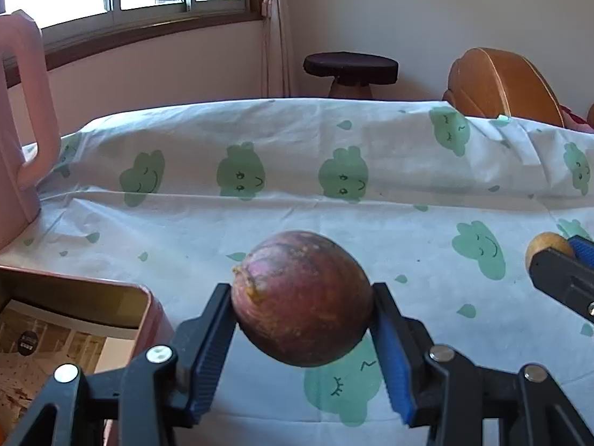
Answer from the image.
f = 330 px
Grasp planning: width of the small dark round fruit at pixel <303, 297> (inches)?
1.8 in
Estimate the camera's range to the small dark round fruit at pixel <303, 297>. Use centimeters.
9.3 cm
